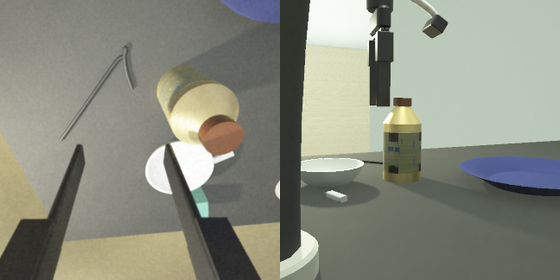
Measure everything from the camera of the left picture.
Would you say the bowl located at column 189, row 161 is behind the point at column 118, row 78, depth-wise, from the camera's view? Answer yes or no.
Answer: Yes.
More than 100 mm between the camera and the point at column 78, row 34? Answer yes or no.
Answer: Yes.
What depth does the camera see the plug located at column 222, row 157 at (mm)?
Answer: 318
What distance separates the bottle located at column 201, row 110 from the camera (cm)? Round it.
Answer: 16
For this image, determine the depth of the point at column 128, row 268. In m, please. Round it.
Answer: 2.02
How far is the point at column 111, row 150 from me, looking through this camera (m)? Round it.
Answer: 0.31
